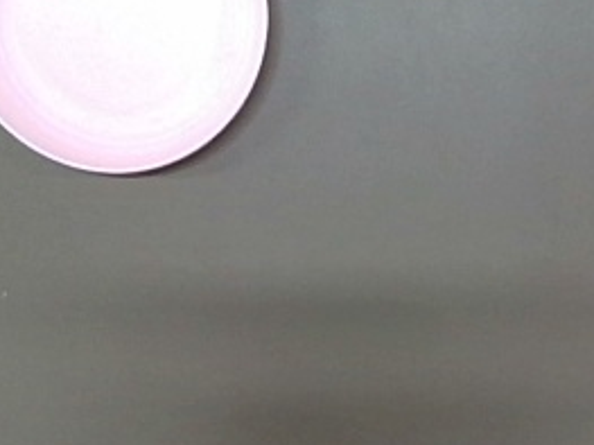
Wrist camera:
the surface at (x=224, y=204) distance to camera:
59.4 centimetres
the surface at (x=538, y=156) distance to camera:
56.8 centimetres
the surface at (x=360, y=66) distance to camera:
57.3 centimetres
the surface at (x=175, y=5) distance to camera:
57.4 centimetres
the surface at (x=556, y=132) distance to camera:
56.5 centimetres
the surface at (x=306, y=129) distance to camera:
58.2 centimetres
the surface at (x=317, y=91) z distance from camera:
57.8 centimetres
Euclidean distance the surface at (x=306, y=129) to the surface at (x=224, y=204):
7.4 centimetres
